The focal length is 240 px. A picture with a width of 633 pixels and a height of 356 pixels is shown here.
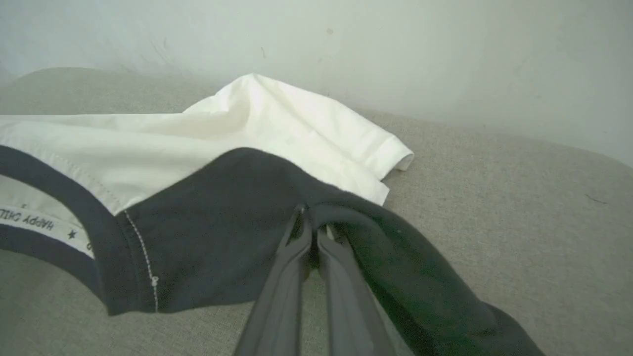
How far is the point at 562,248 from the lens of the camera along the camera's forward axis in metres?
0.20

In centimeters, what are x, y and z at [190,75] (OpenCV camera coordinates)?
(-27.5, -22.6, 53.8)

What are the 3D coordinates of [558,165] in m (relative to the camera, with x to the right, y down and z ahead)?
(0.281, -0.013, 0.269)

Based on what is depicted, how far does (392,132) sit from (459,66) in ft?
0.51

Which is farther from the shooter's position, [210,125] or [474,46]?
[474,46]

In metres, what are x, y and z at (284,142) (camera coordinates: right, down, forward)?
(-0.034, -0.039, 0.273)

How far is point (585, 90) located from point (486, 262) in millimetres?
309

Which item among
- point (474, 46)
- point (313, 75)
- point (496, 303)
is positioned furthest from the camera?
point (313, 75)

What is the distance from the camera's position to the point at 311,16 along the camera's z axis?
0.36 m

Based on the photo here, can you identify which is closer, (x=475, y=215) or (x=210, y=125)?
(x=475, y=215)

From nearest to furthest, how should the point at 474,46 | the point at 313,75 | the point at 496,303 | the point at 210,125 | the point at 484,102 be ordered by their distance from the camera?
the point at 496,303, the point at 210,125, the point at 474,46, the point at 484,102, the point at 313,75

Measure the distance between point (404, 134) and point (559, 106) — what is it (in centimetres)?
24.5

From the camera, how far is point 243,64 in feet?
1.54

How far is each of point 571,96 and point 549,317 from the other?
1.040 ft

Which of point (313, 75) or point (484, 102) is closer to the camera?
point (484, 102)

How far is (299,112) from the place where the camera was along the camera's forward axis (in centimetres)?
29.7

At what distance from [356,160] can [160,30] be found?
1.608ft

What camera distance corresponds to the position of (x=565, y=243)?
0.21 m

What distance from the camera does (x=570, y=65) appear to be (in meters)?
0.29

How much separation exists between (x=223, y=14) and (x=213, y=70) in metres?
0.13

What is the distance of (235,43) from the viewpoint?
1.440 ft

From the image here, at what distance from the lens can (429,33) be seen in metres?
0.32

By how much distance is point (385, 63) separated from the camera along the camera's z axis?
376 mm
